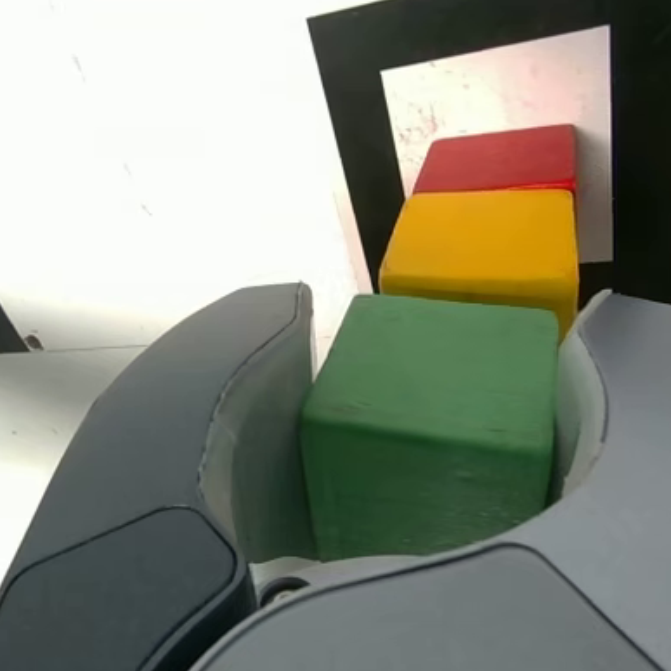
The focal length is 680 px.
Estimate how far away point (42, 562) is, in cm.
7.1
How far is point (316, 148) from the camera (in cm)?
21.6
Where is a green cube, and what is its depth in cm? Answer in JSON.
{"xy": [429, 408], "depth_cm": 10.8}
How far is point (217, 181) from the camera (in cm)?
23.3
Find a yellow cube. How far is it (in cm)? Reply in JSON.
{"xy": [491, 247], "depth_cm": 14.6}
